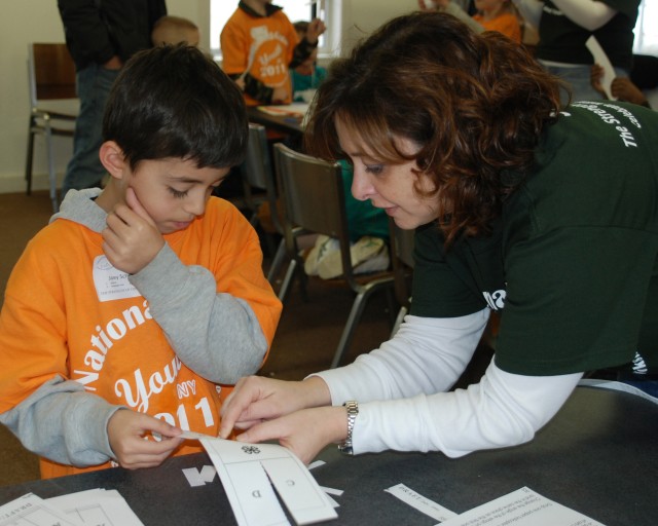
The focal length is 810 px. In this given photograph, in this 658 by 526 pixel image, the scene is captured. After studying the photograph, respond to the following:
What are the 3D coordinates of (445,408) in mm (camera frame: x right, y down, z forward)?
(152, 190, 1052)

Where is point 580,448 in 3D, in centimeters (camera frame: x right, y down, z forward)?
(34, 25, 108)

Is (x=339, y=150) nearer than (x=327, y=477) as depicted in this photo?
No

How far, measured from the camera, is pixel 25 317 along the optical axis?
114 cm

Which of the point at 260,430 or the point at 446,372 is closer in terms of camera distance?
the point at 260,430

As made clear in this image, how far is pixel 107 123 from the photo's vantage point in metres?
1.26

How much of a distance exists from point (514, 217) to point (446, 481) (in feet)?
1.11

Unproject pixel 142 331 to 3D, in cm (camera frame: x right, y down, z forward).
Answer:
(-29, 11, 125)

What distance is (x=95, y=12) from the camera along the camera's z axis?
13.1ft

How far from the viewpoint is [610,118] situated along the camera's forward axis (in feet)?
3.54

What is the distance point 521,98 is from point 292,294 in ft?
9.76

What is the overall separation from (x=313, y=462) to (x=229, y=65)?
11.9 ft

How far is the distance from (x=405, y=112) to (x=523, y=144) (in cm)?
15

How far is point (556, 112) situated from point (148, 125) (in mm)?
586

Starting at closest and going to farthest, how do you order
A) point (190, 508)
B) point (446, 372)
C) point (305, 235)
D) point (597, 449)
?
point (190, 508) → point (597, 449) → point (446, 372) → point (305, 235)

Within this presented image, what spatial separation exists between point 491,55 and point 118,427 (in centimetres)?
67

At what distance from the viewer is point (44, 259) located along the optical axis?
1188 mm

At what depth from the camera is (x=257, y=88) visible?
430 centimetres

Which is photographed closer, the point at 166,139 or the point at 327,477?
the point at 327,477

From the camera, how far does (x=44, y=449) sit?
43.9 inches

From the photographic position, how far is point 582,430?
1.14 meters

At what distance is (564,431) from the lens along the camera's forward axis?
1.13m

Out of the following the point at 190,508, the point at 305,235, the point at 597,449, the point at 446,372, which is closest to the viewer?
the point at 190,508
